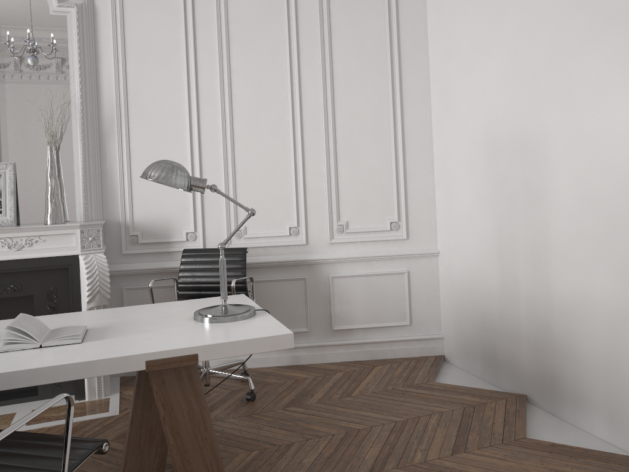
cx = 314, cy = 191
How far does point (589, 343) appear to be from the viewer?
2790 mm

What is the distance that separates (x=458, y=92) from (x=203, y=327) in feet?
8.11

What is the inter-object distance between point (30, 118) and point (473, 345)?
3442 mm

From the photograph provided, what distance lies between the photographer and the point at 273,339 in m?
2.03

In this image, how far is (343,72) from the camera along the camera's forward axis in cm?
407

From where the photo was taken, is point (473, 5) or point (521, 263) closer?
point (521, 263)

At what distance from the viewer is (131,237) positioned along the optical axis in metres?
3.96

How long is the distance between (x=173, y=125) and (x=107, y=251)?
40.8 inches

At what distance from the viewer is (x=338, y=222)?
160 inches

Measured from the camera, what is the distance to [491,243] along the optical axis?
3.51m

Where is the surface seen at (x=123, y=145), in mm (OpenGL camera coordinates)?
(-1399, 340, -3970)

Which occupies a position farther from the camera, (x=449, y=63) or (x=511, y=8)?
(x=449, y=63)

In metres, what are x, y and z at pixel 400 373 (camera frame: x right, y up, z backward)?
(0.59, -1.25, -3.73)

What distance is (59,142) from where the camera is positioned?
12.6 feet

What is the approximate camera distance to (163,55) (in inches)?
157

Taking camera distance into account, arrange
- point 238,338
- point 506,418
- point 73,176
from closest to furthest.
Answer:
point 238,338 < point 506,418 < point 73,176

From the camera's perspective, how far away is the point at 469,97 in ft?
12.0

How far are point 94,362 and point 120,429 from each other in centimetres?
147

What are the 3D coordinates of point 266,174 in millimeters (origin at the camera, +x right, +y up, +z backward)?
(-358, 127, -4033)

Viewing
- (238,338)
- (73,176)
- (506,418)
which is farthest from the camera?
(73,176)

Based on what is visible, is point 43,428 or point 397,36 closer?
point 43,428

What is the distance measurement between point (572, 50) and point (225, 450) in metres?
2.71

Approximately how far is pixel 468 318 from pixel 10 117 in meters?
3.45
